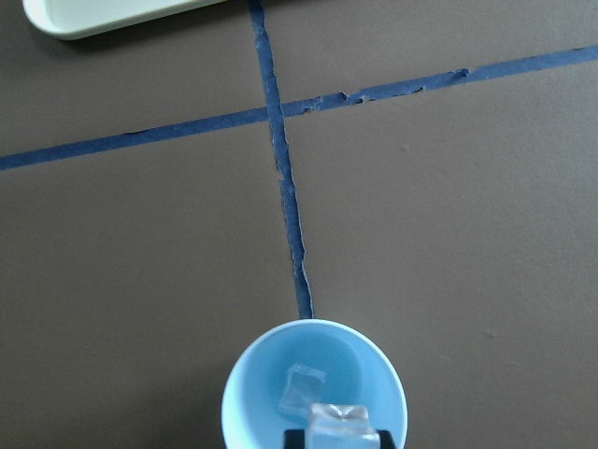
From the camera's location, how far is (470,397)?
25.4cm

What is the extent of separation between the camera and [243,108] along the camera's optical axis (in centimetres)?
29.1

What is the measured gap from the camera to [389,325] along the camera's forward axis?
0.264 meters

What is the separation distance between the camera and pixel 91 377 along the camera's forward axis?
27.2cm

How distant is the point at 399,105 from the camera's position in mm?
284

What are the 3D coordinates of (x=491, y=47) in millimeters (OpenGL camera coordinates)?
(126, 116, -285)

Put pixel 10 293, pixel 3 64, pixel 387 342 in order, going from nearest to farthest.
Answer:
pixel 387 342
pixel 10 293
pixel 3 64

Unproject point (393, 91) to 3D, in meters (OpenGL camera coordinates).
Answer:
(0.062, 0.087, -0.285)

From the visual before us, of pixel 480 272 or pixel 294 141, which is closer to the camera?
pixel 480 272

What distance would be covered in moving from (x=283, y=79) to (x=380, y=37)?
0.071 m

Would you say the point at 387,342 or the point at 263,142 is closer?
the point at 387,342

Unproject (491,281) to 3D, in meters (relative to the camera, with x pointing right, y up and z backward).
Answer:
(0.117, -0.035, -0.263)

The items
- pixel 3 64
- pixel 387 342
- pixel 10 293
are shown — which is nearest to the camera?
pixel 387 342

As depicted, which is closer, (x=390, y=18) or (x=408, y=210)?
(x=408, y=210)

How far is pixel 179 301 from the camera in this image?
0.901 ft

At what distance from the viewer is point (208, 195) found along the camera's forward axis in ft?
0.931

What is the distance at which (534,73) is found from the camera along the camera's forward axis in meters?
0.281

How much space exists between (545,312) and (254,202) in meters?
0.190

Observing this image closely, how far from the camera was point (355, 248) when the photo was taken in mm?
272

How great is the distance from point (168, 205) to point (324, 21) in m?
0.164

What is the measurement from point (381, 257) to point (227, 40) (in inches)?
7.15

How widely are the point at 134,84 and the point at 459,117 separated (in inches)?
8.68

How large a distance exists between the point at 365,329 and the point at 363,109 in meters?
0.141
